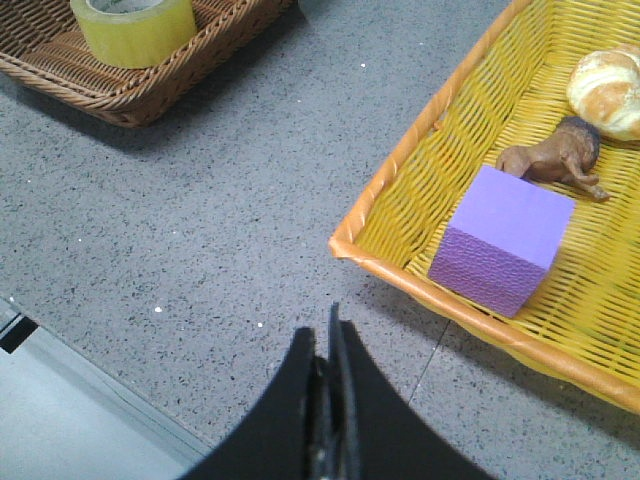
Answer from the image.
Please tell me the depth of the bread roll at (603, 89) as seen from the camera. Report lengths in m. Approximately 0.40 m.
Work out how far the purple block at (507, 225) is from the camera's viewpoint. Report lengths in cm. I'd estimate 29 cm.
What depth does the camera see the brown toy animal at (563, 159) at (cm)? 37 cm, roughly.
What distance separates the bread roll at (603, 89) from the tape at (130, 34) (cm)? I'd say 41 cm.
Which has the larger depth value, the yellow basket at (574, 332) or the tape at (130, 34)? Probably the tape.
